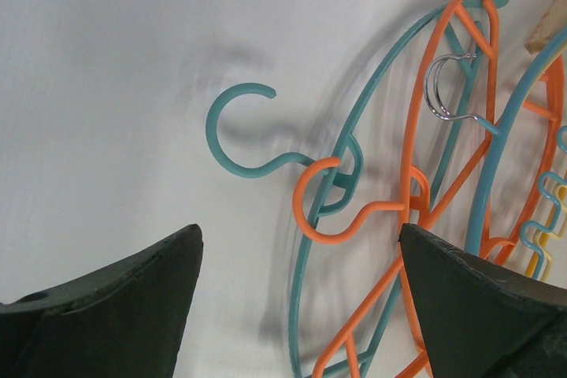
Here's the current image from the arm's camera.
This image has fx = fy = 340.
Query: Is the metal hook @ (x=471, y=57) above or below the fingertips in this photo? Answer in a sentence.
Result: The metal hook @ (x=471, y=57) appears above the fingertips in the photo.
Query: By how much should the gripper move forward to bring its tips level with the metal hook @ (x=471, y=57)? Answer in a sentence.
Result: Depth-wise, along the approach, the metal hook @ (x=471, y=57) lies in front of the fingers by 0.177 m.
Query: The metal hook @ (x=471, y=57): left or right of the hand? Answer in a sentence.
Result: To reach the metal hook @ (x=471, y=57), the hand has to go right.
